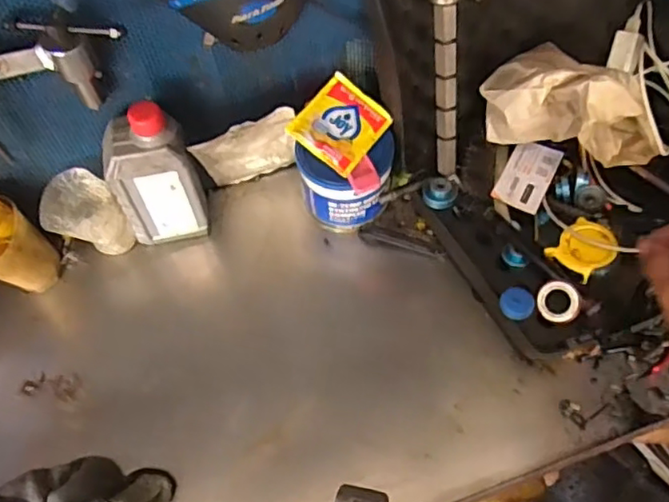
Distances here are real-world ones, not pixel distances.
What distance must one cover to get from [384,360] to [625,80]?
35.6cm

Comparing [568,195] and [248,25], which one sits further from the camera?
[568,195]

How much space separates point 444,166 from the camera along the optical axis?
0.631 meters

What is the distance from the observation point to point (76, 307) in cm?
66.5

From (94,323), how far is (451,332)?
1.259 ft

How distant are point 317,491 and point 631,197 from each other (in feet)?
1.380

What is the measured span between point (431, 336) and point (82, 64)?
411 mm

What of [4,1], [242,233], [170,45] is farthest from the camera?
[242,233]

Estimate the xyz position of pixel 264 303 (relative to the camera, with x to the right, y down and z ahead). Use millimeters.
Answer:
(-76, 58, 665)

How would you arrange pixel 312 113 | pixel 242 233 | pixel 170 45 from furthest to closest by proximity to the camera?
1. pixel 242 233
2. pixel 312 113
3. pixel 170 45

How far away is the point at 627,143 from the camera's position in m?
0.633

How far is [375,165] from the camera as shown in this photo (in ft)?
2.051

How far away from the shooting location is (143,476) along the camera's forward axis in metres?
0.538

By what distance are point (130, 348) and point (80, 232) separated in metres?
0.136

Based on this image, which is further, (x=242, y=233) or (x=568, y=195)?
(x=242, y=233)

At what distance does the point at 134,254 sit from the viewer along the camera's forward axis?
69.3cm

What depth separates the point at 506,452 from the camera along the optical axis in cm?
55.3

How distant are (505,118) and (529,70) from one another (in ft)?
0.164

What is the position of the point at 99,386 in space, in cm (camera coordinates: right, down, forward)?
(-24.1, 13.9, 62.2)

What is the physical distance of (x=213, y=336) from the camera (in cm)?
65.6

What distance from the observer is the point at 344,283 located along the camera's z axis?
663 mm

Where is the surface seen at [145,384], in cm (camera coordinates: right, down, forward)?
(-19.5, 13.8, 62.9)

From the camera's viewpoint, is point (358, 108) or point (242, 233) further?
point (242, 233)
